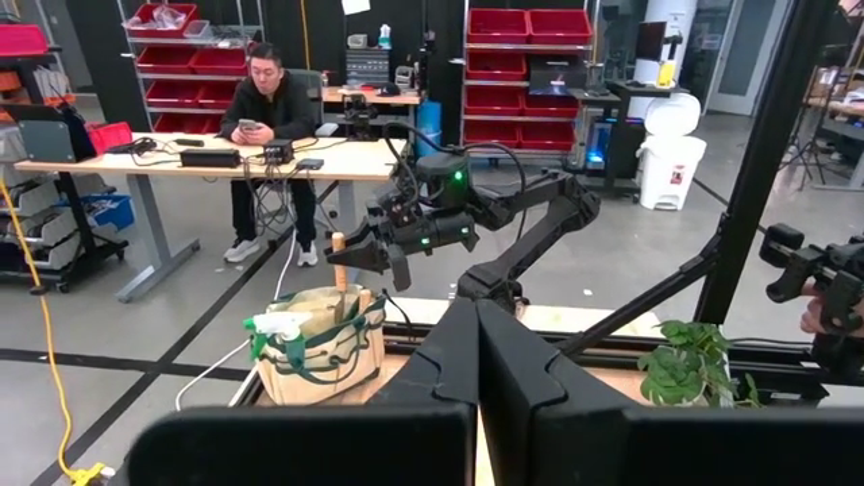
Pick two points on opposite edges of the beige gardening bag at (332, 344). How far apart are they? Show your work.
Real size ≈ 18.5 cm
Edges: (263, 344), (382, 344)
Apparent size = 382 - 263 = 119 px
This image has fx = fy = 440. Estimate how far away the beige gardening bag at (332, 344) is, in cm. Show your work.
Depth = focal length × real size / apparent size = 440 × 18.5 / 119 = 68.4 cm
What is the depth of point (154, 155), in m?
2.198
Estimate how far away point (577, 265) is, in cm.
291.1
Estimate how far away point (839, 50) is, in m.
4.405
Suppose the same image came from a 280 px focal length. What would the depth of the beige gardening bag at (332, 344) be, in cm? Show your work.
Depth = focal length × real size / apparent size = 280 × 18.5 / 119 = 43.5 cm
